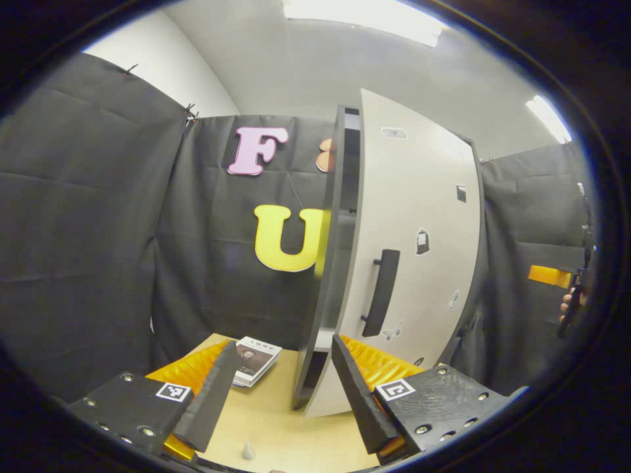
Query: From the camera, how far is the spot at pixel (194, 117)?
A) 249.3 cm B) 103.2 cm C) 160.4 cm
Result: B
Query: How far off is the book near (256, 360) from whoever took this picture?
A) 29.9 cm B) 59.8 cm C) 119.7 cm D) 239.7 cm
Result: B
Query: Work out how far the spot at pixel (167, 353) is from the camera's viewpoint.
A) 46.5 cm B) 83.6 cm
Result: B
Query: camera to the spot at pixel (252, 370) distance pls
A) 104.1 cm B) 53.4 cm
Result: B
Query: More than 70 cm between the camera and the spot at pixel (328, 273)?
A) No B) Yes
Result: A
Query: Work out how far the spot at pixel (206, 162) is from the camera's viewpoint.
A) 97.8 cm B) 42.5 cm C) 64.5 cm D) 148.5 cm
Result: A
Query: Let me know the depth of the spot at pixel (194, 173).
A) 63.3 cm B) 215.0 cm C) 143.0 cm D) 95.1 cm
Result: D
